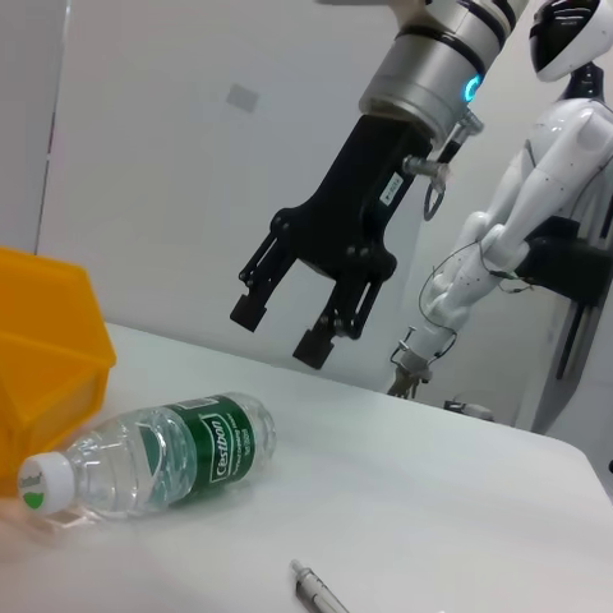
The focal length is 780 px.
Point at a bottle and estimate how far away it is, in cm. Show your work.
Pixel: (148, 459)
Opposite edges: (132, 413), (161, 507)
Size in pixels = √((161 - 132)² + (507 - 413)²) = 98 px
Real size ≈ 5.9 cm
Depth = focal length × real size / size in pixels = 780 × 5.9 / 98 = 47.0 cm
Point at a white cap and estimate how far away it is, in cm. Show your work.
Pixel: (46, 484)
Opposite edges: (42, 453), (51, 513)
Size in pixels = √((51 - 42)² + (513 - 453)²) = 61 px
Real size ≈ 3.2 cm
Depth = focal length × real size / size in pixels = 780 × 3.2 / 61 = 40.9 cm
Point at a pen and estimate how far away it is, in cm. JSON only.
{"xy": [310, 588], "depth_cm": 41.8}
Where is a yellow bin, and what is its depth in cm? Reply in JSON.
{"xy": [7, 322], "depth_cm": 55.6}
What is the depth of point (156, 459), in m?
0.46
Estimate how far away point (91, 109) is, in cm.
82.4
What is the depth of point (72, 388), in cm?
48.8
